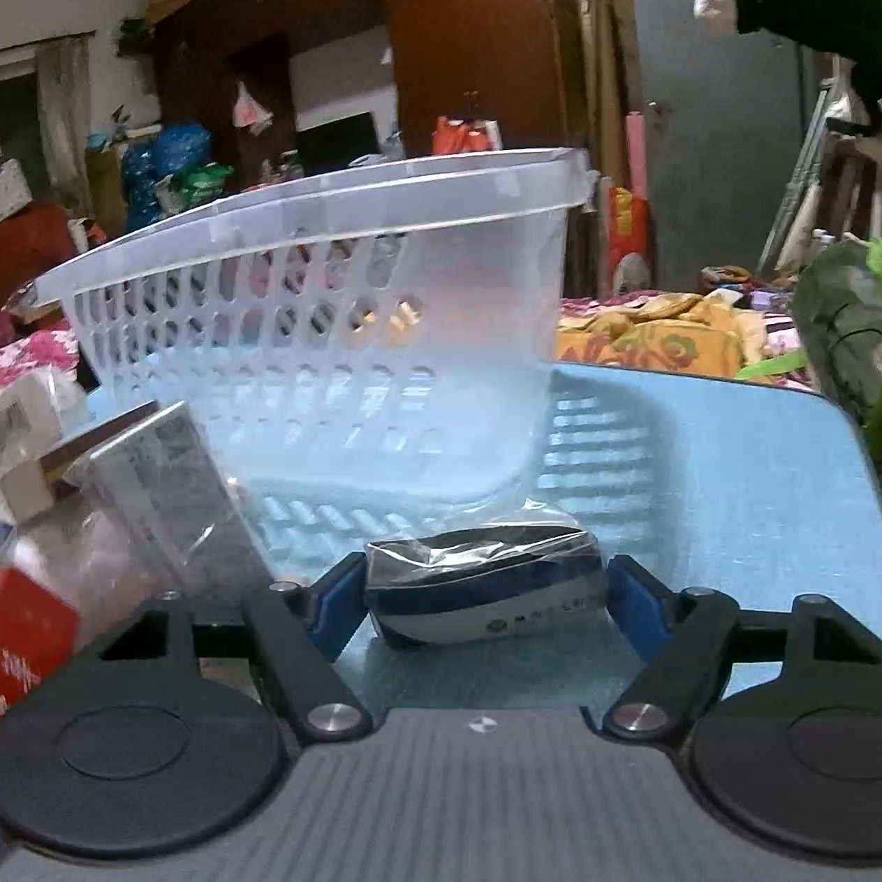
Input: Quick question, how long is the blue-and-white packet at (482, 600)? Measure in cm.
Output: 5.7 centimetres
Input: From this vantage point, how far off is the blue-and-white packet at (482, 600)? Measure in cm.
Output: 12.0 centimetres
